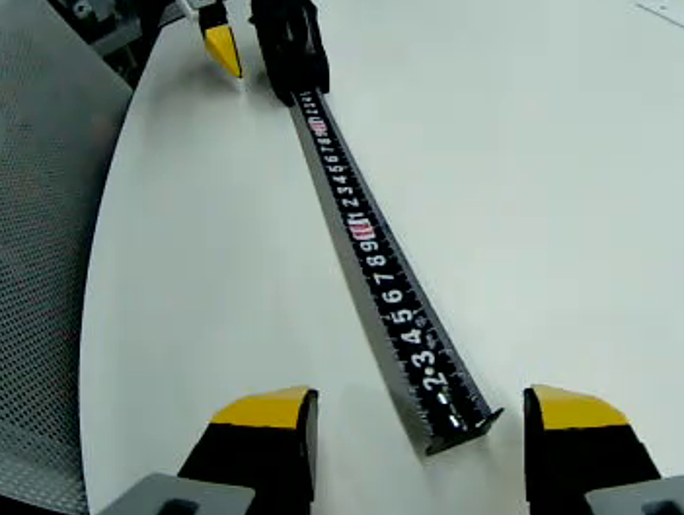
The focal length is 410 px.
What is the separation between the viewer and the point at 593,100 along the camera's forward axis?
23.0 centimetres

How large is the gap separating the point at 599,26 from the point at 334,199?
32.1 centimetres

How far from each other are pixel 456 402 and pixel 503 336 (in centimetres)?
4.4

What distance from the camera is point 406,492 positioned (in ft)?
0.424

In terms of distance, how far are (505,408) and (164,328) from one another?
0.525ft

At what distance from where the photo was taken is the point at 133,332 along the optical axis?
0.198 m

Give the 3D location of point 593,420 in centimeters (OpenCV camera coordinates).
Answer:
(5.8, 4.2, 8.2)

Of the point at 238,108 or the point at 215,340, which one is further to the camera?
the point at 238,108

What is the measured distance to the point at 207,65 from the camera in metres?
0.394

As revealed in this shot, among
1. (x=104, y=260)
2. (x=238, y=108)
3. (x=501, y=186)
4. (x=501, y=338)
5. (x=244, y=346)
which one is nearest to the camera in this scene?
(x=501, y=338)

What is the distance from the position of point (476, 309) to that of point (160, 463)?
0.153 m

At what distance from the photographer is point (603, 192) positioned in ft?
0.603

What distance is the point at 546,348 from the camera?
147 millimetres

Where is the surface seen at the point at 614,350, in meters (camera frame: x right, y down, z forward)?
(0.106, 0.041, 0.137)

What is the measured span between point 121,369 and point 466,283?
174 millimetres

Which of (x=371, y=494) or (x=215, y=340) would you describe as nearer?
(x=371, y=494)

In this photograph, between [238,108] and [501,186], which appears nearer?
[501,186]

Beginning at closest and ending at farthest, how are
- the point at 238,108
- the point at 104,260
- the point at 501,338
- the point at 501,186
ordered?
the point at 501,338 → the point at 501,186 → the point at 104,260 → the point at 238,108

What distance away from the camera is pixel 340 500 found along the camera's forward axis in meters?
0.132

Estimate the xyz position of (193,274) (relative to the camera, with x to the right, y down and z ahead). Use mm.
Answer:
(-80, 11, 213)

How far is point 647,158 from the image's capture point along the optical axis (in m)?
0.188

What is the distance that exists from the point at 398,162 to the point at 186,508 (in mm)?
205

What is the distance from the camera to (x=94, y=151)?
1.070ft
